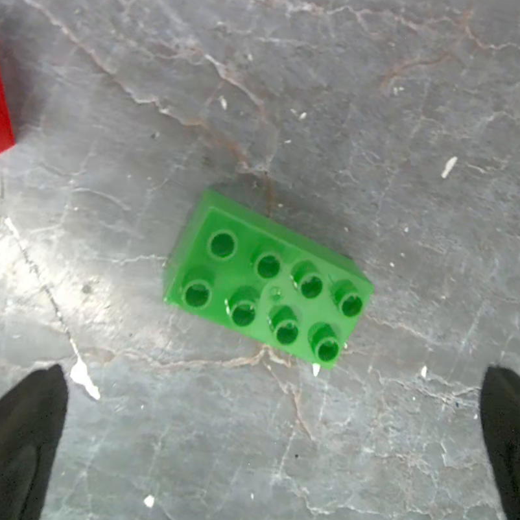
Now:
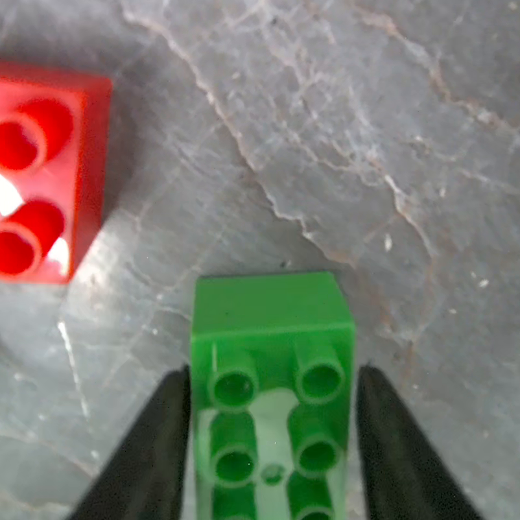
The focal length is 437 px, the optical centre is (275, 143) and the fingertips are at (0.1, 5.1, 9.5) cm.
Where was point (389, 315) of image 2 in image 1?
[242, 155]
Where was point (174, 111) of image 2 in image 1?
[42, 46]
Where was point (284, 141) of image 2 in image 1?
[126, 48]
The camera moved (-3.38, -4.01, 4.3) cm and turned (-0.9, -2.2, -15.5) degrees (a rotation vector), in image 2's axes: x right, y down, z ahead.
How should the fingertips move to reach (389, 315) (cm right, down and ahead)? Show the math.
Same point in image 1: (242, 155)
Lens distortion: small
With the camera's turn undone = (242, 155) rotated by (0.9, 2.2, 15.5) degrees = (258, 141)
Shift in y = 141 - 315 = -174 px
Pixels from centre = 141 - 143 = -2 px
Depth = (focal length * move down - pixels from centre * move ahead) / shift = (437 * (-4.01) - (-2) * 4.3) / (-174) = (-1752.37 - (-8.6)) / (-174) = -1743.77 / (-174) = 10.0 cm
Right of the camera: about 2.6 cm
Down from the camera: about 3.7 cm
From the fingertips = (right, down, depth) - fingertips = (2.6, 3.7, 10.0) - (0.1, 5.1, 9.5) = (2.5, -1.4, 0.5) cm
Would closing now pinch that exact spot? maybe
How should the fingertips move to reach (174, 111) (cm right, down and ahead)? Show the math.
Same point in image 1: (42, 46)
Lens distortion: small
With the camera's turn undone = (42, 46) rotated by (0.9, 2.2, 15.5) degrees = (96, -15)
Shift in y = -15 - 111 = -126 px
Pixels from centre = -15 - 143 = -158 px
Depth = (focal length * move down - pixels from centre * move ahead) / shift = (437 * (-4.01) - (-158) * 4.3) / (-126) = (-1752.37 - (-679.4)) / (-126) = -1072.97 / (-126) = 8.5 cm
Right of the camera = (x - centre x) * depth / focal length = (174 - 275) * 8.5 / 437 = -2.0 cm
Down from the camera = (y - centre y) * depth / focal length = (111 - 143) * 8.5 / 437 = -0.6 cm
From the fingertips = (right, down, depth) - fingertips = (-2.0, -0.6, 8.5) - (0.1, 5.1, 9.5) = (-2.1, -5.7, -1.0) cm
Would closing now pinch that exact spot? no
